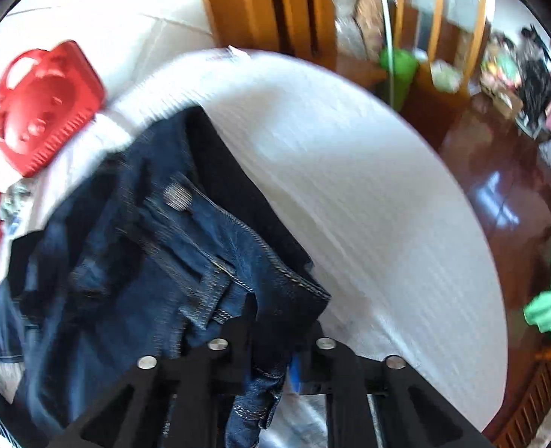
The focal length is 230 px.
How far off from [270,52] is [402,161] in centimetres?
73.6

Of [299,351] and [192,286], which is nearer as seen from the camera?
[299,351]

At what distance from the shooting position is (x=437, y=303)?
0.466ft

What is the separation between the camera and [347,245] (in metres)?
0.17

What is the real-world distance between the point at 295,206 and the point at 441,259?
0.14m

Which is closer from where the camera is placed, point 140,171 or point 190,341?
point 190,341

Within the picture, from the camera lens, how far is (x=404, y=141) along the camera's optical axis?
8.82 inches

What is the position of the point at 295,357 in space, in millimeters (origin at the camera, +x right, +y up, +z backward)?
(8, -50, -76)

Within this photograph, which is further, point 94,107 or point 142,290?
point 94,107

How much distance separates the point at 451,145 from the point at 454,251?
1.55 m

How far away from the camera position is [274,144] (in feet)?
0.78

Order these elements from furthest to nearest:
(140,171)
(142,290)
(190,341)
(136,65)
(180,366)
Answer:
(136,65) → (140,171) → (142,290) → (190,341) → (180,366)

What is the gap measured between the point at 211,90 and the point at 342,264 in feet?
1.09

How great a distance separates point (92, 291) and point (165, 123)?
0.17 metres

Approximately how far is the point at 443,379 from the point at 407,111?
1312 mm

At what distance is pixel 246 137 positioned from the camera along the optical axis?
248mm

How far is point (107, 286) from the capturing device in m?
0.15

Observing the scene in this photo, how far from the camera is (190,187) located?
174mm

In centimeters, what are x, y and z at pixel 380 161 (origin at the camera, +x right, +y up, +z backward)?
(10.5, 6.4, -21.1)

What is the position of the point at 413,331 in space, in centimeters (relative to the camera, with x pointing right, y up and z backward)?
(10.3, -7.8, -13.6)

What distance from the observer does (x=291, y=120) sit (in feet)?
0.83

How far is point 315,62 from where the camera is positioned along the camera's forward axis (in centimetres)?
74.0

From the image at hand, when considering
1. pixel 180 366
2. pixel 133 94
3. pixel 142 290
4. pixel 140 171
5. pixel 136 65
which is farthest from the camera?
pixel 136 65
